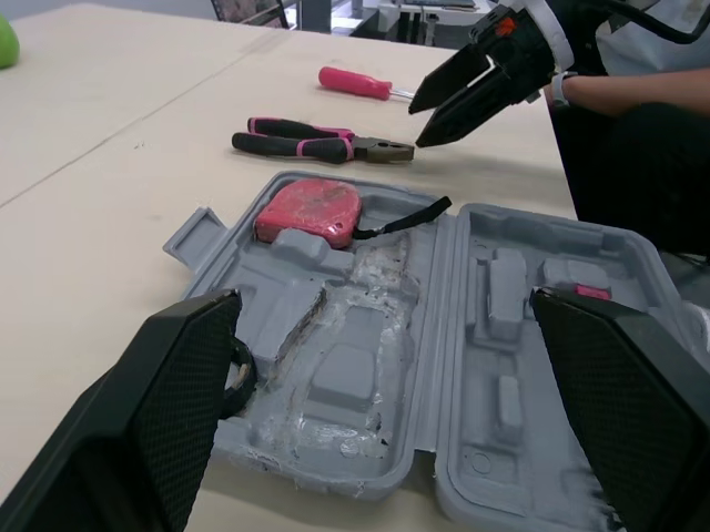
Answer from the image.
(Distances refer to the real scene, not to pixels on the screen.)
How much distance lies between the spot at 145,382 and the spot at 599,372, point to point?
0.072 m
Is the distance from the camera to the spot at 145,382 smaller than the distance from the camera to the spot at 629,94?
yes
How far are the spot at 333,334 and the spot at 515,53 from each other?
approx 0.230 m
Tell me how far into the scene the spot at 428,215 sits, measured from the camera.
Its depth is about 0.269 m.
